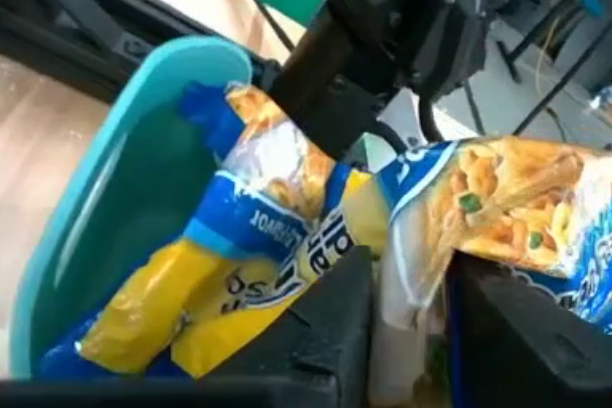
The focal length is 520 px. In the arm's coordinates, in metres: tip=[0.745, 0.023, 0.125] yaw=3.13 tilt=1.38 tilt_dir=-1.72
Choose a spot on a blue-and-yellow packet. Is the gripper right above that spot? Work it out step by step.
Blue-and-yellow packet: pixel (566, 238)
Going straight down, the gripper lands at: (423, 273)
Gap right in the image ≈ 0.018 m
Gap up in the image ≈ 0.000 m
Image right, in the arm's axes = (cos(yaw), sin(yaw)) = (cos(3.13), sin(3.13)) = (-1.000, 0.012)
Image up, in the arm's axes = (-sin(yaw), cos(yaw)) = (-0.012, -1.000)
Move = gap right × image right + gap up × image up = 0.018 × (-1.000, 0.012) + 0.000 × (-0.012, -1.000) = (-0.018, 0.000) m
Target = tip + move = (0.745, 0.023) + (-0.018, 0.000) = (0.727, 0.023) m
Length of the move = √((-0.018)² + 0.000²) = 0.018 m
Lined up (within 0.02 m)? 0.018 < 0.02, so yes
